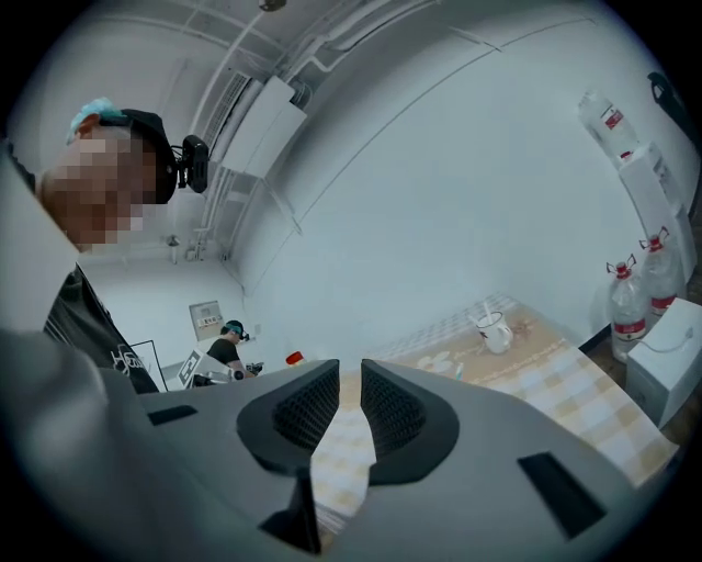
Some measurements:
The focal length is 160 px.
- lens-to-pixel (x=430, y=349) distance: 608 mm
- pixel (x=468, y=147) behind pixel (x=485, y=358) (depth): 311 mm
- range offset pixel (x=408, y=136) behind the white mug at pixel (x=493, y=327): 493 mm
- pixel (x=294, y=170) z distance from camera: 1293 mm
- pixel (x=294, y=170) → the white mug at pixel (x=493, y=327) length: 1707 mm
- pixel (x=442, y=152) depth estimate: 742 mm
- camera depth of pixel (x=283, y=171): 1360 mm
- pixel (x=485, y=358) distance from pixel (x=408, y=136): 1208 mm
